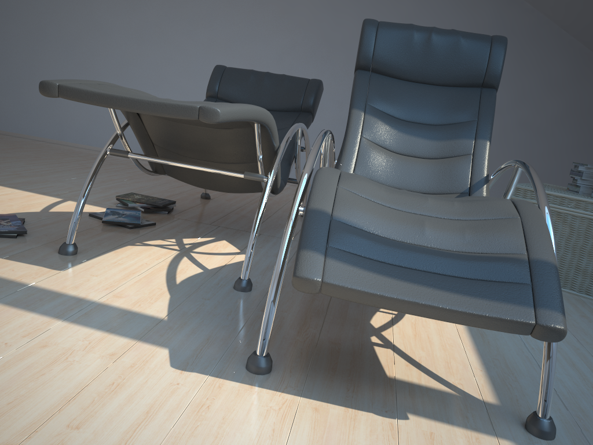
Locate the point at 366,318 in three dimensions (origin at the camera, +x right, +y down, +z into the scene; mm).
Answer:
(266, 364, 1938)

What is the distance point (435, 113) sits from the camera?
2.51 metres

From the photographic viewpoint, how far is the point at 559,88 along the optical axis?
185 inches

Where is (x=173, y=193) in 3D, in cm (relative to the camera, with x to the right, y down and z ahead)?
(-92, -22, 383)

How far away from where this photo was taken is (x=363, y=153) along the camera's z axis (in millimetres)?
2384

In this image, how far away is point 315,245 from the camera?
4.20 feet

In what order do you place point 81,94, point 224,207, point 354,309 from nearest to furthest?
point 81,94, point 354,309, point 224,207

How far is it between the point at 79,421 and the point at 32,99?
5.36 m

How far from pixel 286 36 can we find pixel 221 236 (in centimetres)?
291

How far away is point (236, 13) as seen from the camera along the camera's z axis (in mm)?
5047

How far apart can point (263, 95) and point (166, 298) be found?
1.86m

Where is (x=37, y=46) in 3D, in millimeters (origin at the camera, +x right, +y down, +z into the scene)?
(-2748, -1870, 5445)

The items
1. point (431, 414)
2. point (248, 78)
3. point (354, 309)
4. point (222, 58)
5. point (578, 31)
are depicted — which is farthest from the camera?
point (222, 58)

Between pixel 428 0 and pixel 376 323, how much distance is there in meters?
3.84

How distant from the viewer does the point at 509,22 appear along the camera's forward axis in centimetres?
467

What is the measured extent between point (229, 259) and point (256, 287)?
37cm

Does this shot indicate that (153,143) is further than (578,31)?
No

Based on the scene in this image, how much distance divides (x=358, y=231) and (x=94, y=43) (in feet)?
16.2

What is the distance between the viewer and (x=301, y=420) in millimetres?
1228

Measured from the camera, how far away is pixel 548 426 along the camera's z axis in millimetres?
1316

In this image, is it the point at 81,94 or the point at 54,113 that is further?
the point at 54,113

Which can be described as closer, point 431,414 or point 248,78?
point 431,414

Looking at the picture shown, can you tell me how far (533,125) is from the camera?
4.79m
